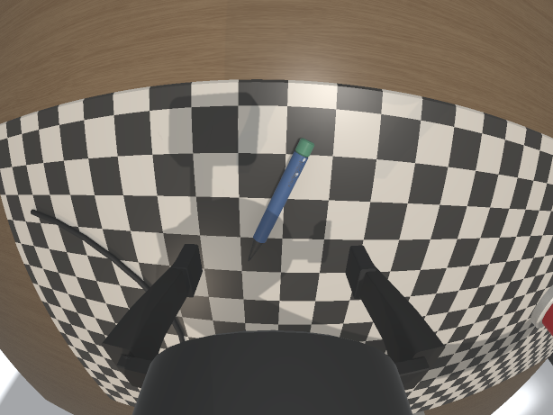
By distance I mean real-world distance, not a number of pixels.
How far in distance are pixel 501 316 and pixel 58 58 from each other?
5.344 ft

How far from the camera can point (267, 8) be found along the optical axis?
0.727m

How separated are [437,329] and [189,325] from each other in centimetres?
27.7

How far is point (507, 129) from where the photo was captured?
0.500ft

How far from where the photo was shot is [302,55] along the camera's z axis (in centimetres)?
79.6

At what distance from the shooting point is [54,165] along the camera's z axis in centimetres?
16.9

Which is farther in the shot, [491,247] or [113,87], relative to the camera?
[113,87]

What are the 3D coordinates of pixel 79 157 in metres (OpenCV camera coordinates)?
(-0.161, -0.042, 0.167)

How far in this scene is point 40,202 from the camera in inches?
7.22

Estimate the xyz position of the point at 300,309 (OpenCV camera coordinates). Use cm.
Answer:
(2.1, 9.1, 22.0)

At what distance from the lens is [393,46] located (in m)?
0.765

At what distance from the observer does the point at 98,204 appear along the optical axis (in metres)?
0.183

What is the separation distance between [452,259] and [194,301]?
0.243 metres

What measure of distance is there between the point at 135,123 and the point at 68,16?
1.270 m

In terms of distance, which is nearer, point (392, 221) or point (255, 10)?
point (392, 221)

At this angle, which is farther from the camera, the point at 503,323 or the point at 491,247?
the point at 503,323

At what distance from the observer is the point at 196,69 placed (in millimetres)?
815
